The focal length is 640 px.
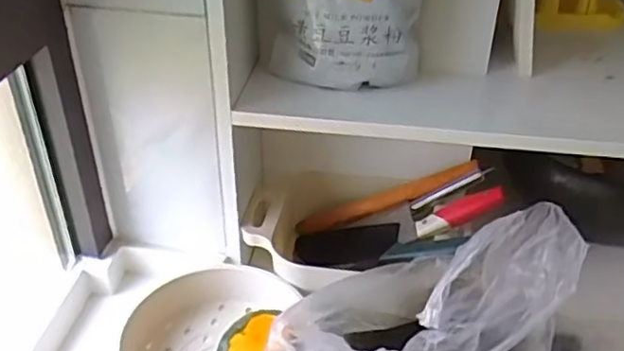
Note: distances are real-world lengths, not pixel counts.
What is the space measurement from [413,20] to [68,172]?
43.8cm

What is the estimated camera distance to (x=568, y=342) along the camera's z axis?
0.730m

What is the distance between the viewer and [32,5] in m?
0.662

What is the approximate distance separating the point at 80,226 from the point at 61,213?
3.0 centimetres

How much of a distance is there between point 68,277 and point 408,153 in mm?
484

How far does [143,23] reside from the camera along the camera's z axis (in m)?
0.683

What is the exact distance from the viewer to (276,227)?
92.3 cm

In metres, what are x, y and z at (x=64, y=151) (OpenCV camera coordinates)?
(-0.285, -0.027, 0.736)

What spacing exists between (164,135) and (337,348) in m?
0.345

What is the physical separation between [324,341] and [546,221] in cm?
25.2

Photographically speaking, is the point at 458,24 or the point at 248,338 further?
the point at 458,24

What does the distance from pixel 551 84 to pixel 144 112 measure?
0.507 m

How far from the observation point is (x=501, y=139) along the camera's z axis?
2.259 ft

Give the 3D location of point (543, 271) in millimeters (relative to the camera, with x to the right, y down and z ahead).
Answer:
(221, 91, 607)

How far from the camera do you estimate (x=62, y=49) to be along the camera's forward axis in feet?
2.286

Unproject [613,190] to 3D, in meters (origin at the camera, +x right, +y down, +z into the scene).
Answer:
(0.406, 0.020, 0.860)

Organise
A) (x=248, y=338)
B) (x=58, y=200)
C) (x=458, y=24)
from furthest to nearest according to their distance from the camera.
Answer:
(x=458, y=24)
(x=58, y=200)
(x=248, y=338)

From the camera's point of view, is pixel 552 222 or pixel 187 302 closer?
pixel 552 222

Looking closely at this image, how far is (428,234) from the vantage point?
31.53 inches

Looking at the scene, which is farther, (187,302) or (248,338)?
(187,302)

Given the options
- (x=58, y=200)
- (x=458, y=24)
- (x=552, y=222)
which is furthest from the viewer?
(x=458, y=24)

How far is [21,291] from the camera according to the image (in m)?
0.833

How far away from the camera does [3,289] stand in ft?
2.711
